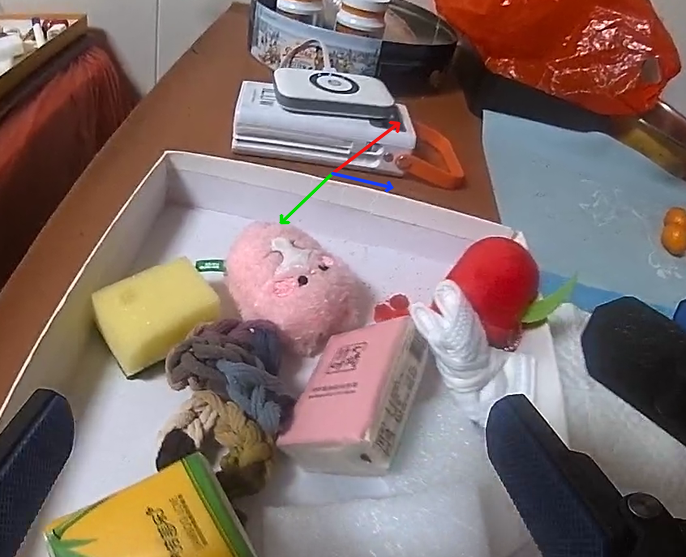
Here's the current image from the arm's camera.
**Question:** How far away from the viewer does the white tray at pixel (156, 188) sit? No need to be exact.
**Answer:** 305mm.

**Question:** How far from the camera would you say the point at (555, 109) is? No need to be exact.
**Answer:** 523mm.

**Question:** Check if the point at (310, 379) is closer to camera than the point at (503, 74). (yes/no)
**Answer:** Yes.

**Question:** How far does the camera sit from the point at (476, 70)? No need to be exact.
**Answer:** 543mm.

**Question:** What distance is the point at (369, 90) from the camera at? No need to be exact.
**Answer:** 396mm.

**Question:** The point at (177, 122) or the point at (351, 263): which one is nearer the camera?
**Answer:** The point at (351, 263).

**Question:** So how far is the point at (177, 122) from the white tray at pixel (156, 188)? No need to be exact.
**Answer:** 131mm.

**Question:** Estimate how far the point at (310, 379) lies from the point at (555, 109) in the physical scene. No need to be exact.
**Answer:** 458mm.

